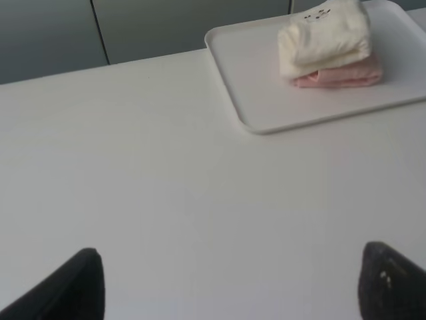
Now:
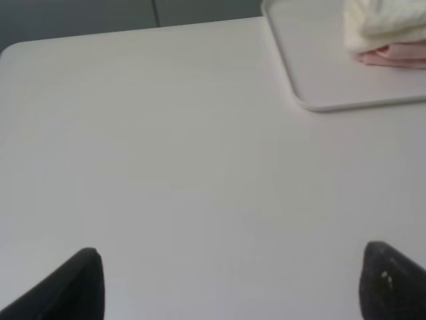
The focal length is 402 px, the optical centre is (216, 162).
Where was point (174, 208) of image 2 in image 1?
[146, 240]
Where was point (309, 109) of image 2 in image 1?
[254, 132]
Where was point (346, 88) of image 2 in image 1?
[285, 110]
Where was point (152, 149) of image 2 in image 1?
[118, 185]
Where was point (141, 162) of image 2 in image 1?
[110, 199]
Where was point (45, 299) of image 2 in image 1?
on the gripper
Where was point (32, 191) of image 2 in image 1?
[8, 240]
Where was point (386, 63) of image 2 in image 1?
[317, 85]
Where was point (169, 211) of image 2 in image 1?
[142, 243]
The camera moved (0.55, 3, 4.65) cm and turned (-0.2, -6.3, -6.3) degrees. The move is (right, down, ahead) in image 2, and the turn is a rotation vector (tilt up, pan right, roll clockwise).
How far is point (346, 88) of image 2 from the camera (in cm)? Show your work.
In image 1: (285, 110)
Lens distortion: small
Corrected for the turn = (285, 110) rotated by (0.2, 6.3, 6.3) degrees = (337, 118)
Shift in y = 118 - 88 = 30 px
Pixels from centre = 118 - 162 = -44 px
Depth = (focal length · move down - pixels from centre · move ahead) / shift = (402 · 3 - (-44) · 4.65) / 30 = (1206 - (-204.6)) / 30 = 1410.6 / 30 = 47.0 cm
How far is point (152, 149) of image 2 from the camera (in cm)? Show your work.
In image 1: (118, 185)
Lens distortion: small
Corrected for the turn = (118, 185) rotated by (0.2, 6.3, 6.3) degrees = (162, 175)
Shift in y = 175 - 149 = 26 px
Pixels from centre = 175 - 162 = 13 px
Depth = (focal length · move down - pixels from centre · move ahead) / shift = (402 · 3 - 13 · 4.65) / 26 = (1206 - 60.45) / 26 = 1145.55 / 26 = 44.1 cm
